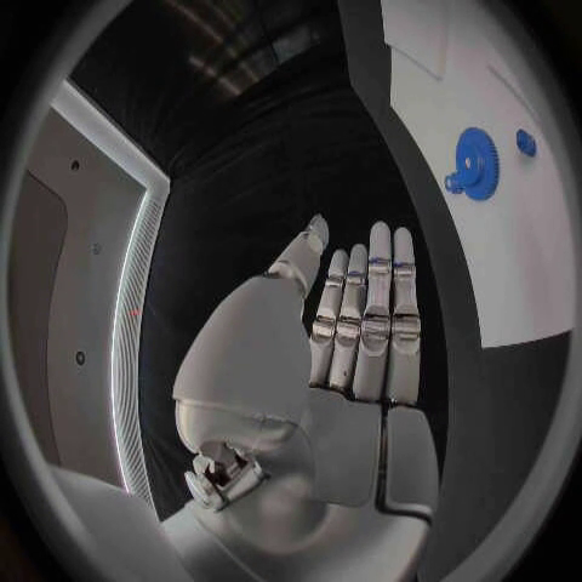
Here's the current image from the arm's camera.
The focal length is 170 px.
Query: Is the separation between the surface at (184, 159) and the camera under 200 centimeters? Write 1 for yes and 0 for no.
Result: 1
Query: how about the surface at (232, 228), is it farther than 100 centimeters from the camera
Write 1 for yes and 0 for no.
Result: 0
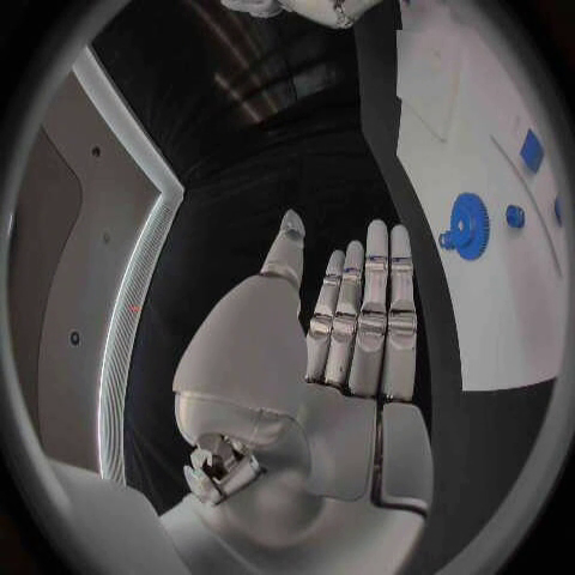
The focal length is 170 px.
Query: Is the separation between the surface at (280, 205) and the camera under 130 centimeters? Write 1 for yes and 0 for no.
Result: 1
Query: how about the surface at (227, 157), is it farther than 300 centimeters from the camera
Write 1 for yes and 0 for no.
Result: 0
